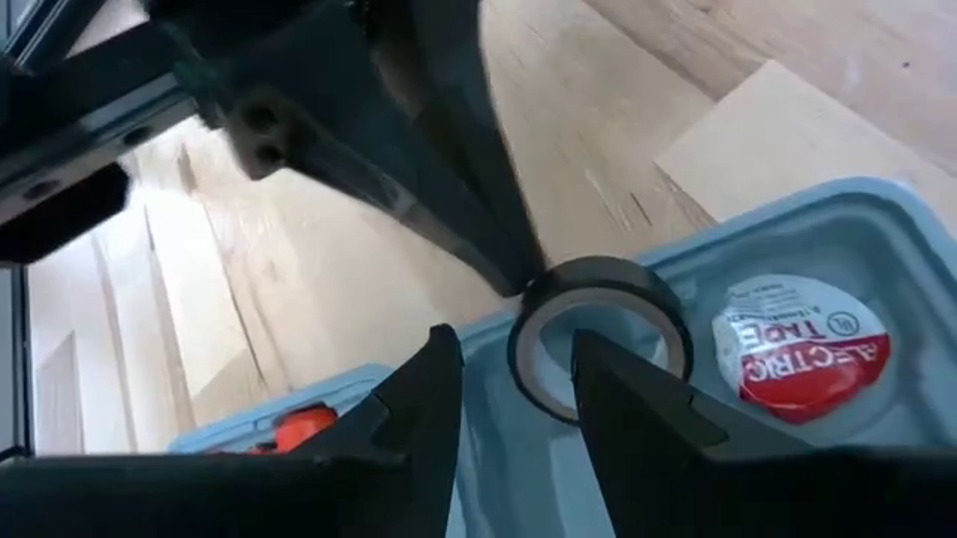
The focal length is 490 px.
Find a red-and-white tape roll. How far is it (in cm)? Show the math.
Position in the image: (802, 351)
Edge pixels: (766, 408), (828, 283)
Size in the image = sqrt((828 - 766)^2 + (408 - 283)^2) = 140 px
True size: about 3.2 cm
Distance = focal length * true size / size in the image = 490 * 3.2 / 140 = 11.2 cm
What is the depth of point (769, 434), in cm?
6.3
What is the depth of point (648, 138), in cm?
15.5
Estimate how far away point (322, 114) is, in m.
0.10
